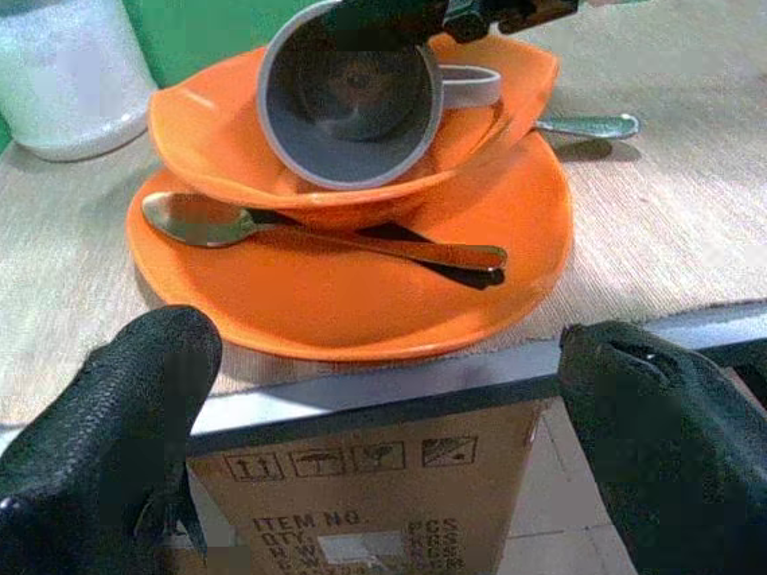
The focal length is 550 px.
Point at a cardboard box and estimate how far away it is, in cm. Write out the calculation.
Location: (363, 505)
Endpoints: (237, 534), (518, 490)
Size in pixels = sqrt((518 - 237)**2 + (534 - 490)**2) = 284 px
Real size ~ 32.4 cm
Depth = focal length * real size / size in pixels = 550 * 32.4 / 284 = 62.7 cm
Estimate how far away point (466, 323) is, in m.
0.214
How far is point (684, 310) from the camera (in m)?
0.220
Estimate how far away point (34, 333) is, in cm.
26.5
